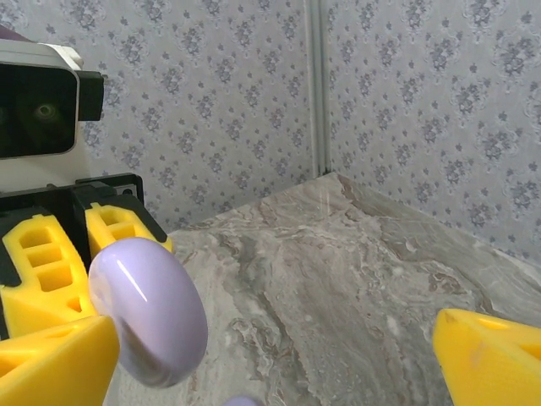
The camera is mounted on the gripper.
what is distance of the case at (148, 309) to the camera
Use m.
0.096
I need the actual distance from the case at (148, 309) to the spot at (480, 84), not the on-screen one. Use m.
0.575
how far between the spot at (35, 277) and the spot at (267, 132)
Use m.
0.717
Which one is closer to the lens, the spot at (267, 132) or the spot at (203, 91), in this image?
spot at (203, 91)
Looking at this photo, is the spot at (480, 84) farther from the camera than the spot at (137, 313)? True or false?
true
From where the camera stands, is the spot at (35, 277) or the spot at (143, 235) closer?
spot at (35, 277)
